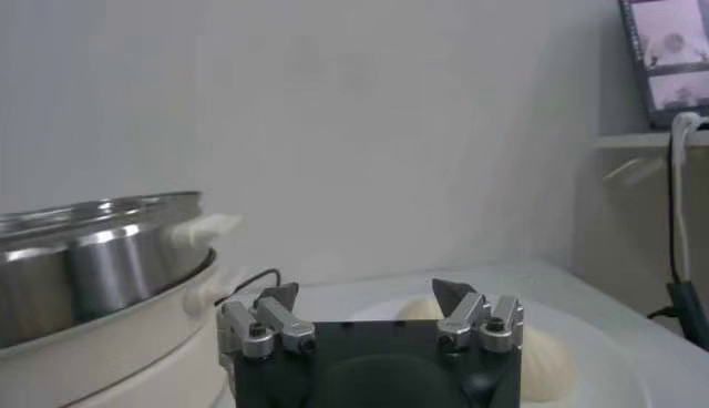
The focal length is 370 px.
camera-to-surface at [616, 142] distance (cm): 59.0
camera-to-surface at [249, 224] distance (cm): 65.9
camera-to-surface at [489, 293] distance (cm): 57.9
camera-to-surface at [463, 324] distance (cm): 15.5
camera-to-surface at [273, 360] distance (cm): 14.2
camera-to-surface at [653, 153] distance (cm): 55.5
